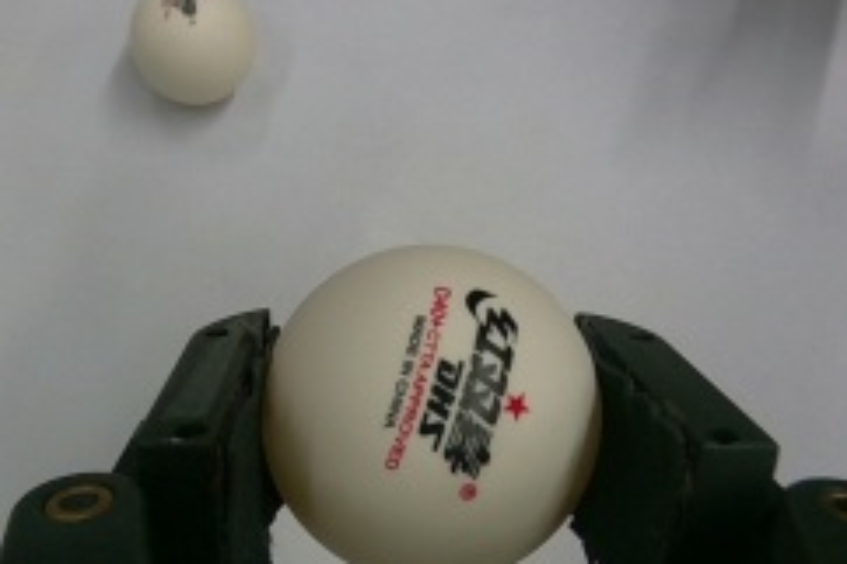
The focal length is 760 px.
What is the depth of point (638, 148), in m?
0.271
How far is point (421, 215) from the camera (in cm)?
25.9
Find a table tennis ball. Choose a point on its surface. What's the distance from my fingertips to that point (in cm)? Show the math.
Where the fingertips would meet: at (419, 394), depth ≈ 11.2 cm
Table tennis ball: at (194, 40), depth ≈ 23.0 cm
Ahead = object depth − fingertip depth = 23.0 − 11.2 = 11.8 cm
Right of the fingertips ≈ -5.7 cm
Down from the fingertips ≈ -10.1 cm
Straight-line distance = √(ahead² + right² + down²) = √(11.8² + (-5.7)² + (-10.1)²) = 16.5 cm
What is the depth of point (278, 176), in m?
0.259
